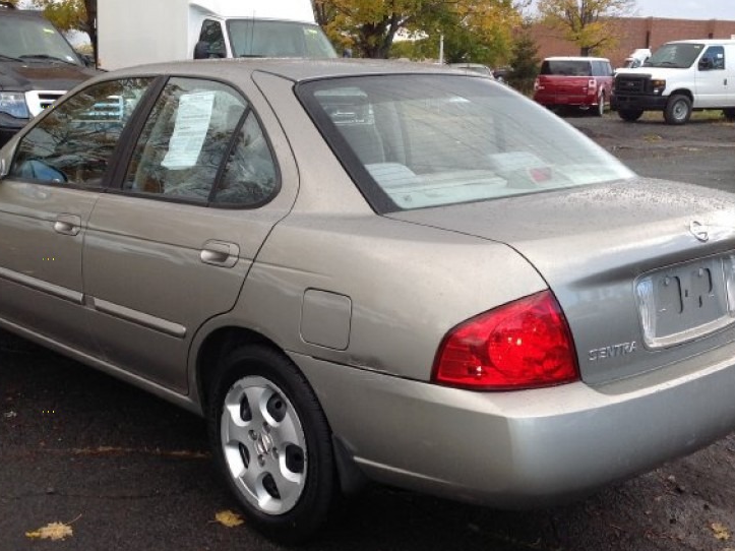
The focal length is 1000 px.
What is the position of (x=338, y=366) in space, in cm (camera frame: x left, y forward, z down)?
(9, 306, 28)

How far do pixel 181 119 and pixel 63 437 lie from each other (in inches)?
59.8

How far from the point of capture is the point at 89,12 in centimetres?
2134

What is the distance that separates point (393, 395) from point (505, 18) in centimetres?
2427

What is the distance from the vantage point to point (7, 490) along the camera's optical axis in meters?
3.86

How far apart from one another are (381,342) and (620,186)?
1.28m

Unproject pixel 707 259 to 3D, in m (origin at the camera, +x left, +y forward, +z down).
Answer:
(-1.12, 3.29, -0.05)

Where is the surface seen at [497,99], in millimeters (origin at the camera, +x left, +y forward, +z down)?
(-533, 4096, -722)

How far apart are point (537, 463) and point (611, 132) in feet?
69.4

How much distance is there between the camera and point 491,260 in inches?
112

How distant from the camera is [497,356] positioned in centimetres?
281

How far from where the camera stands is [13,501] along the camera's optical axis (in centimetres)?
376

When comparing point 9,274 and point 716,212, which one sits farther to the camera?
point 9,274

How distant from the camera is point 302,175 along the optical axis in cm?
340

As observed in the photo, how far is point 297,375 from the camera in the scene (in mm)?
3220

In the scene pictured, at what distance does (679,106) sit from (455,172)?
23808 millimetres

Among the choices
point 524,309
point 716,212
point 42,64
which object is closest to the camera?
point 524,309

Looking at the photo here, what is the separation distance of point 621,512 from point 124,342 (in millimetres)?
2061

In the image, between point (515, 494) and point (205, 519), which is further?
point (205, 519)

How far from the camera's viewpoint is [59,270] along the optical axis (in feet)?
14.1

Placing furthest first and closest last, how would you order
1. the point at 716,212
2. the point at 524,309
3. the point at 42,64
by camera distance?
the point at 42,64
the point at 716,212
the point at 524,309

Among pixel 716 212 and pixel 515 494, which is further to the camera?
pixel 716 212

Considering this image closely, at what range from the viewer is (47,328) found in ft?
14.9
